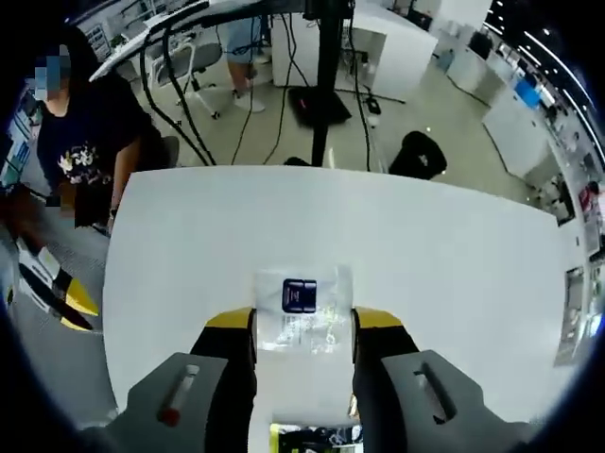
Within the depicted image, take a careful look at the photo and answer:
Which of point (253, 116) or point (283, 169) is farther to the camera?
point (253, 116)

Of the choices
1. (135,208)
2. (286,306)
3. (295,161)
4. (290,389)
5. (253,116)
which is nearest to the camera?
(286,306)

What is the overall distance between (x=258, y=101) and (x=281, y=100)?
0.580 feet

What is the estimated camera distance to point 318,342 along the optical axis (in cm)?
10.7

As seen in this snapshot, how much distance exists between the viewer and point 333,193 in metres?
0.216

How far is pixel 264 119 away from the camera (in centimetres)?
125.2

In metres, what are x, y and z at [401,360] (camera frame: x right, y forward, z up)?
(0.037, 0.056, -0.053)

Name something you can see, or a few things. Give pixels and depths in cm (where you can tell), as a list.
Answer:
- black stand [326,75]: 31.2 cm
- dark shirt [84,142]
- table [444,284]: 18.4 cm
- clear packet [302,316]

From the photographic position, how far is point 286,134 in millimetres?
1203

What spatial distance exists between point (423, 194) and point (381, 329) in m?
0.204

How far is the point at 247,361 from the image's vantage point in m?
0.065

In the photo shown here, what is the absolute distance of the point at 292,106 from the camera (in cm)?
130.0

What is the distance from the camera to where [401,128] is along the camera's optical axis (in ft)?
4.246

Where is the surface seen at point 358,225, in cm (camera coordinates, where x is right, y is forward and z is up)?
(5.7, 20.5, -0.3)

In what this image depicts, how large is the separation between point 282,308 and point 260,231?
0.102 metres

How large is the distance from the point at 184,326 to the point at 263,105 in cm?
151.4

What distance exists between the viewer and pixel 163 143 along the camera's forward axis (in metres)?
0.610

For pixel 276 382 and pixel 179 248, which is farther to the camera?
pixel 179 248
